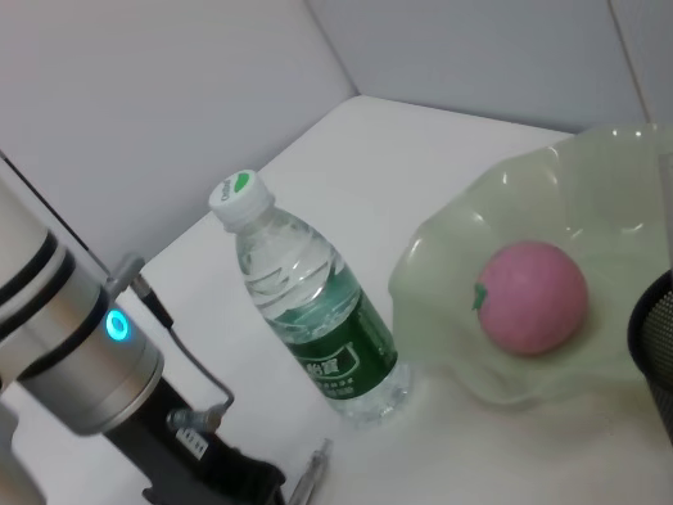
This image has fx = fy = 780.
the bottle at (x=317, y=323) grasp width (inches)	2.3
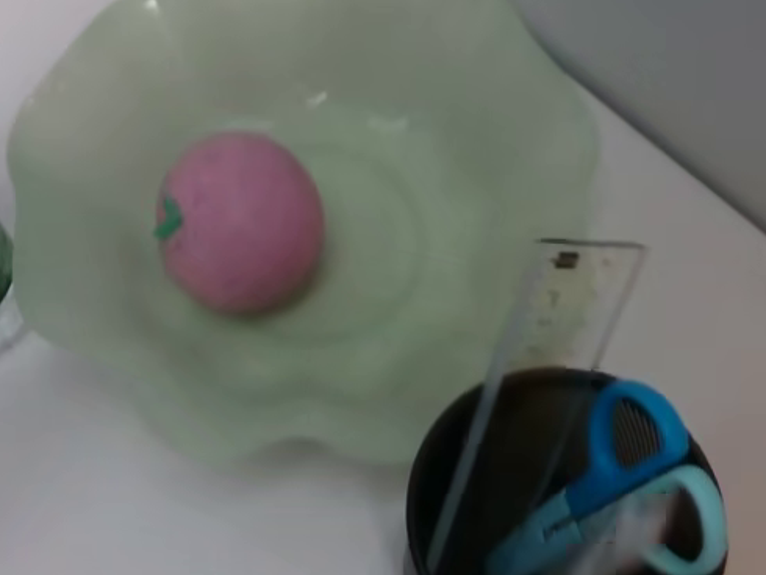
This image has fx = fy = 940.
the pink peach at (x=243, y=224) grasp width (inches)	2.4
